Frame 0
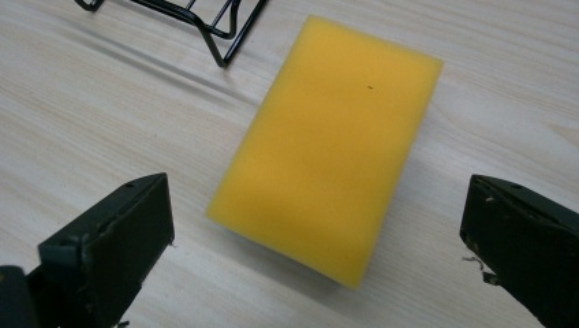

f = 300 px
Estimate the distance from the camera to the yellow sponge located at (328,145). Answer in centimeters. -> Along the camera's viewing axis, the yellow sponge located at (328,145) is 14 centimeters out.
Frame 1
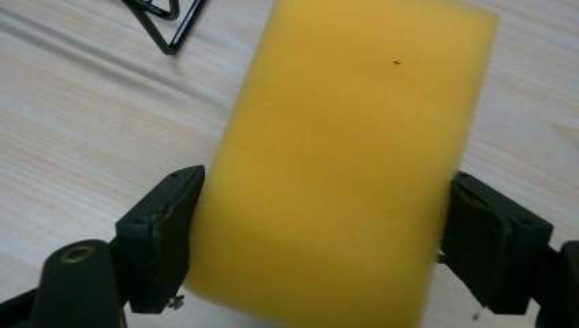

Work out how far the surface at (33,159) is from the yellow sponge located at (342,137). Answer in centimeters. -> Between the surface at (33,159) and the yellow sponge located at (342,137), the distance is 14 centimeters.
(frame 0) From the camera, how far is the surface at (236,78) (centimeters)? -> The camera sees the surface at (236,78) at a depth of 18 centimeters.
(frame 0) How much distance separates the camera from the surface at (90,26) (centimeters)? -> The depth at the surface at (90,26) is 20 centimeters.
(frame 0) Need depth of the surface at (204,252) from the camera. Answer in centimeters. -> The range from the camera to the surface at (204,252) is 15 centimeters.
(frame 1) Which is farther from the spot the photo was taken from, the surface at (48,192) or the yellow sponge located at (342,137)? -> Of the surface at (48,192) and the yellow sponge located at (342,137), the more remote from the camera is the surface at (48,192).
